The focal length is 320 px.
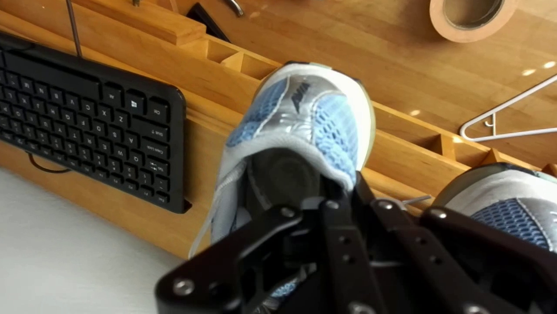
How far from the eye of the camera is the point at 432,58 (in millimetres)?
578

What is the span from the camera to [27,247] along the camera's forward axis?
407 mm

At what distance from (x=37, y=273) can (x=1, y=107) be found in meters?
0.20

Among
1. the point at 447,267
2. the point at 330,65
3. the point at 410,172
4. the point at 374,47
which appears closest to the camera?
the point at 447,267

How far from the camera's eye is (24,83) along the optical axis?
0.31 metres

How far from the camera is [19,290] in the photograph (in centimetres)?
37.3

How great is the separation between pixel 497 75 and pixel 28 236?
2.501 feet

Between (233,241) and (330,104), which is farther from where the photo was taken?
(330,104)

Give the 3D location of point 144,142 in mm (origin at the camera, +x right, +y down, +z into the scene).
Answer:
(-126, -14, 294)

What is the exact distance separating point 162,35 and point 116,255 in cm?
31.6

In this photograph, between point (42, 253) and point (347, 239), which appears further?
point (42, 253)

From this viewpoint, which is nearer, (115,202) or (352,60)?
(115,202)

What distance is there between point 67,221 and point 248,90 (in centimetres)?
32.6

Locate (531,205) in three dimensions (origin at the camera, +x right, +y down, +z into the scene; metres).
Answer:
(0.142, 0.027, 0.182)

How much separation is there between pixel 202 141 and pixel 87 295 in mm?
256

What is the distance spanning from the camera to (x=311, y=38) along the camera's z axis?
63.2cm

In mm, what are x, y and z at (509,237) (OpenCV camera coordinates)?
(76, 26, 106)

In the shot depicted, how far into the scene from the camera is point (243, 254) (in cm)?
9.7

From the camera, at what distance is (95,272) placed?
0.40m

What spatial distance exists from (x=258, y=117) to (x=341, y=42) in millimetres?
528

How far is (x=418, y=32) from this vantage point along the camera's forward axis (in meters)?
0.56

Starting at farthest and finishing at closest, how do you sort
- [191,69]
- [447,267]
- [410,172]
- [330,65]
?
[330,65] → [191,69] → [410,172] → [447,267]

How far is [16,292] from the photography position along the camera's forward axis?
1.217 ft
